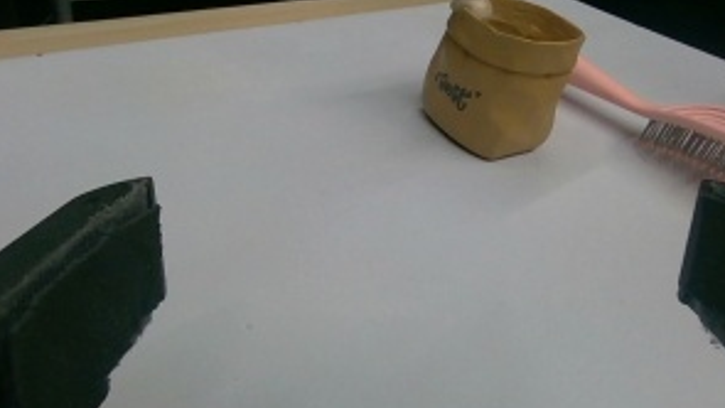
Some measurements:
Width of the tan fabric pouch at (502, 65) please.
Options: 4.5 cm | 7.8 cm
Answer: 7.8 cm
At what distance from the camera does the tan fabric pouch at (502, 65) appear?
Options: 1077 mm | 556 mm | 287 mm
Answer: 287 mm
